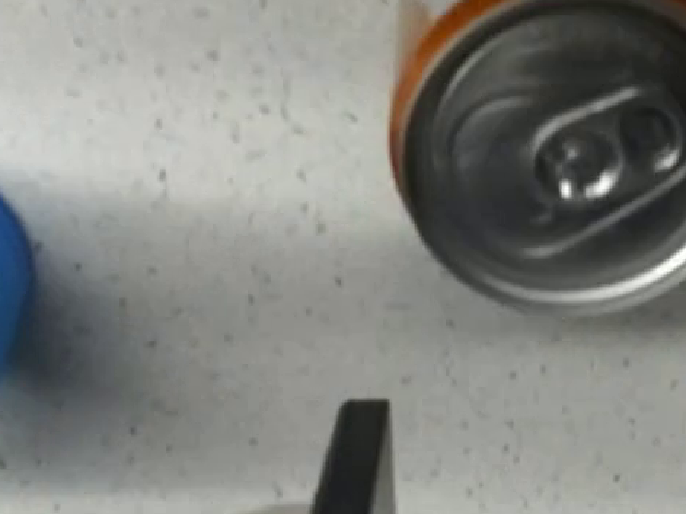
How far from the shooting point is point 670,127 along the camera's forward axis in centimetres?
15.5

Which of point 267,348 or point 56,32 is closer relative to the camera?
point 56,32

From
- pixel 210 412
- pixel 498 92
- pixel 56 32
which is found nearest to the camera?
pixel 498 92

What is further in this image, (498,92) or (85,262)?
(85,262)

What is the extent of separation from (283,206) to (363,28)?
5.1 centimetres

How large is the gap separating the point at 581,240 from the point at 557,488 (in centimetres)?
17.5

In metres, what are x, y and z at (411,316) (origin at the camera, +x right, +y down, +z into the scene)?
(0.019, 0.016, 0.292)

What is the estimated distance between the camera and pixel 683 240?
0.16 m

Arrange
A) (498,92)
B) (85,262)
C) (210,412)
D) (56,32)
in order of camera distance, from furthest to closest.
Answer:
(210,412) → (85,262) → (56,32) → (498,92)

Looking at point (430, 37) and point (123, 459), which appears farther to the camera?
point (123, 459)

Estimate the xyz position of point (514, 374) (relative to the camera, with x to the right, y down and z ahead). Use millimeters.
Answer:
(49, 34, 300)

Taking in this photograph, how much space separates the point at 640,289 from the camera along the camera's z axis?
0.17 metres

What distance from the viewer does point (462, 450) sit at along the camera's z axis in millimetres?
314

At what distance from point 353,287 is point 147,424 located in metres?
0.08

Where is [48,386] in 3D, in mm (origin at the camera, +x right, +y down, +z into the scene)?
(-82, 37, 311)

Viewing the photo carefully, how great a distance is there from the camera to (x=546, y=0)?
14.8cm

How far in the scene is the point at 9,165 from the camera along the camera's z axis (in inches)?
10.98

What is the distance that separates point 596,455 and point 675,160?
174 mm

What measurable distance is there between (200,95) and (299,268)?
5.2cm

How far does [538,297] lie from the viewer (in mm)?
168

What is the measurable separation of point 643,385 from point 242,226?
12.2 cm

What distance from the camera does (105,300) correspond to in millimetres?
297

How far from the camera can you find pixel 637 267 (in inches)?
6.49
